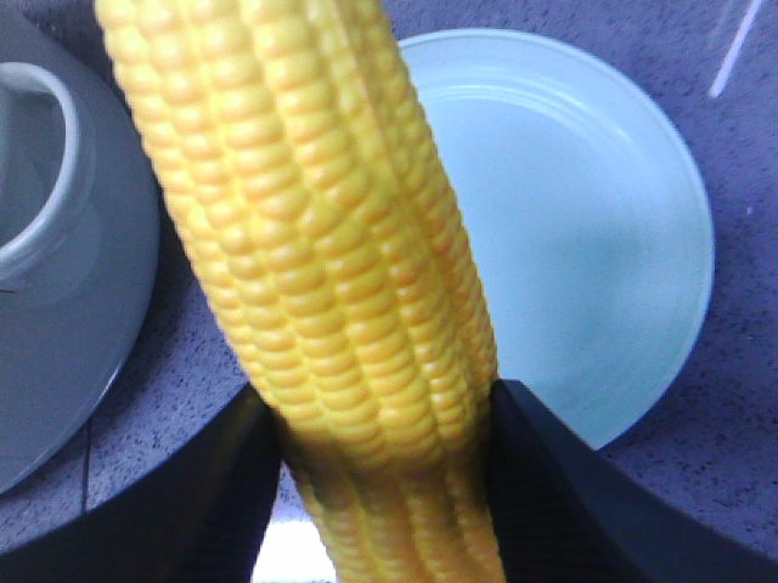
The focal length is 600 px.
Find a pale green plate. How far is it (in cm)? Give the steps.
Position in the image: (585, 242)
Endpoints: (527, 34), (644, 414)
Span in pixels = sqrt((644 - 527)^2 + (414 - 34)^2) = 398 px
Physical span: about 16.3 cm
Distance = focal length * physical span / span in pixels = 600 * 16.3 / 398 = 24.6 cm
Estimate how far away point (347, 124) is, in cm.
8.1
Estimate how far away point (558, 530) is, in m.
0.08
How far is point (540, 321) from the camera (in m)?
0.25
